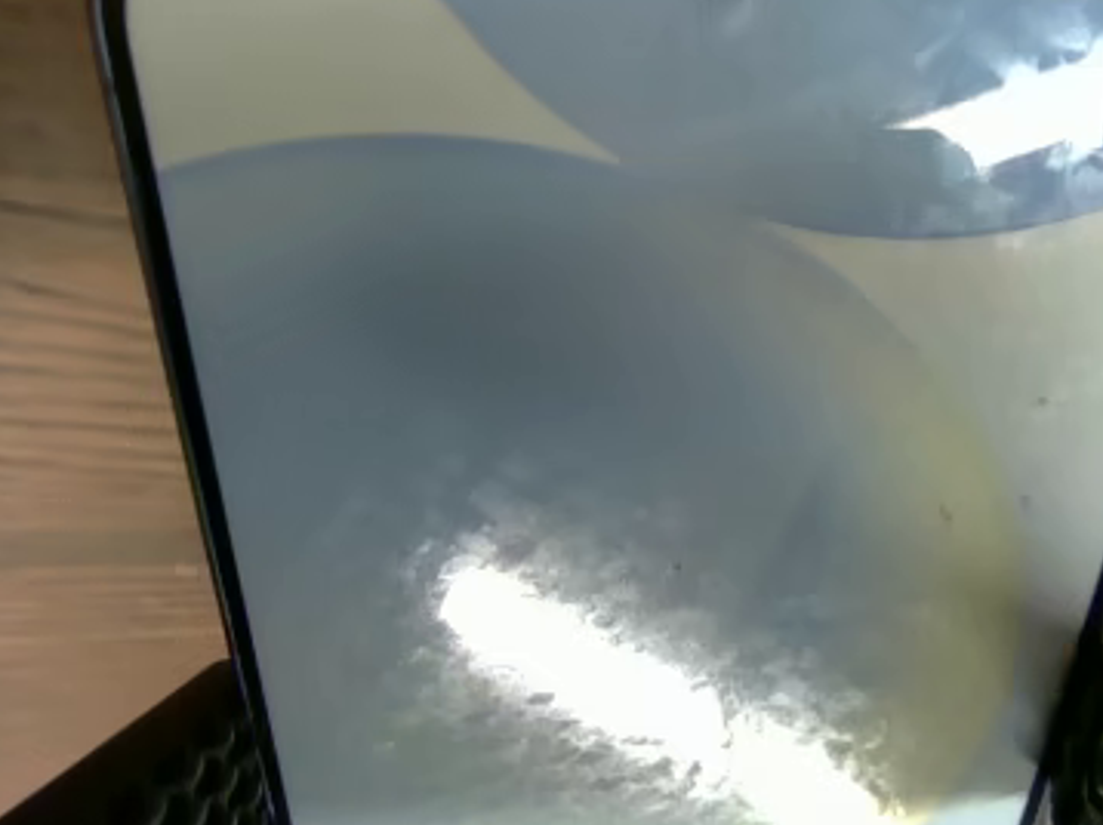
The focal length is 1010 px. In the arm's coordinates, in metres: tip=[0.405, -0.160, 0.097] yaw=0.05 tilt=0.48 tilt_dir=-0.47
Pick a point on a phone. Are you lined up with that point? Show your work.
Phone: at (691, 180)
Going straight down, the gripper lands at: (611, 715)
Gap right in the image ≈ 0.008 m
Gap up in the image ≈ 0.055 m
Image right, in the arm's axes = (cos(yaw), sin(yaw)) = (cos(0.05), sin(0.05)) = (0.999, 0.050)
Image up, in the arm's axes = (-sin(yaw), cos(yaw)) = (-0.050, 0.999)
Move = gap right × image right + gap up × image up = 0.008 × (0.999, 0.050) + 0.055 × (-0.050, 0.999) = (0.005, 0.055) m
New position = tip + move = (0.405, -0.160) + (0.005, 0.055) = (0.410, -0.105) m
Distance to move = √(0.005² + 0.055²) = 0.055 m
Lined up (within 0.02 m)? 0.055 ≥ 0.02, so no
